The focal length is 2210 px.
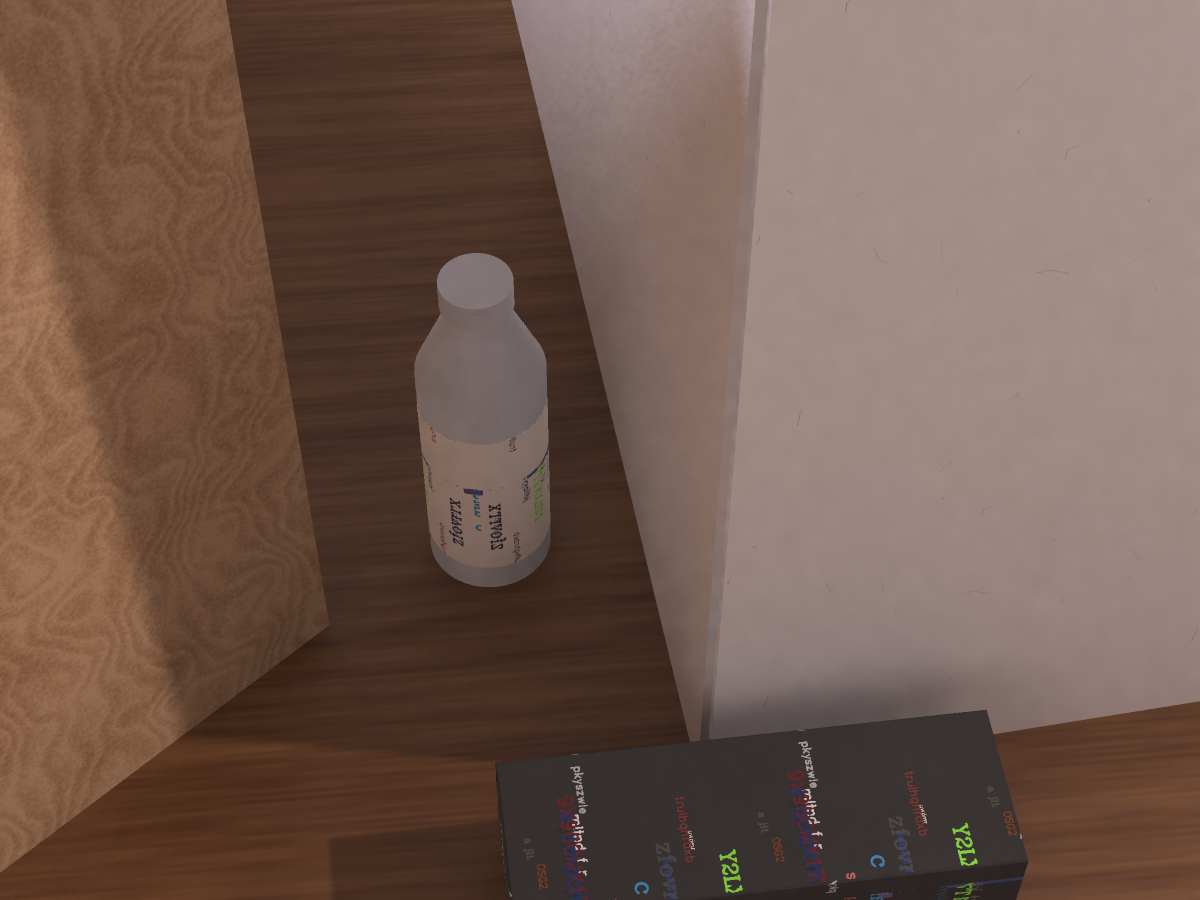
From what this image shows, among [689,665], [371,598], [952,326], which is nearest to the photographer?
[952,326]

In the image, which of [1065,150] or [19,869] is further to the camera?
[19,869]

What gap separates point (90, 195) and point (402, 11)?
1.798 ft

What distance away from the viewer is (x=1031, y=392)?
0.75 m

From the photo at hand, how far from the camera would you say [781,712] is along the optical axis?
2.913 feet

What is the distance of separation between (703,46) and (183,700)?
38.7 centimetres

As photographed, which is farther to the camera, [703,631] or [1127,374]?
[703,631]

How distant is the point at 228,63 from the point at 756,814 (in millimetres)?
340

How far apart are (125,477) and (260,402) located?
2.43 inches

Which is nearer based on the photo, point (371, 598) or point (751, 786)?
point (751, 786)

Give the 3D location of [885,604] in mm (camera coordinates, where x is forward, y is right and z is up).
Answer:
(839, 109, -59)

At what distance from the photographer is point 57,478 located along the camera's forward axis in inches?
30.35

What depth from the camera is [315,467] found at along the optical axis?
3.352 ft

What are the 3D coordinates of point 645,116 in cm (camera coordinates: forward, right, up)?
(81.4, 1.7, 12.3)

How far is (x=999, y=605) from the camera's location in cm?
85.5

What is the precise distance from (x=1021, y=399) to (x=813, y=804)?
183 mm

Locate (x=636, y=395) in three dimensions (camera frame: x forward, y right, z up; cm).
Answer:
(94.5, 1.6, 2.3)

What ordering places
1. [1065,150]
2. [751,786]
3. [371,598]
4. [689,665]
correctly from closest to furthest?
[1065,150], [751,786], [689,665], [371,598]

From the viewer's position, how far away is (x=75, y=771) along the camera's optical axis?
2.916ft

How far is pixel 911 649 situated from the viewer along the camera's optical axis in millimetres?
868

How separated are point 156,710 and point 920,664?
0.31 metres

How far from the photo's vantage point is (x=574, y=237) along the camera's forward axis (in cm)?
108.8

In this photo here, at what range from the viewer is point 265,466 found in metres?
0.86
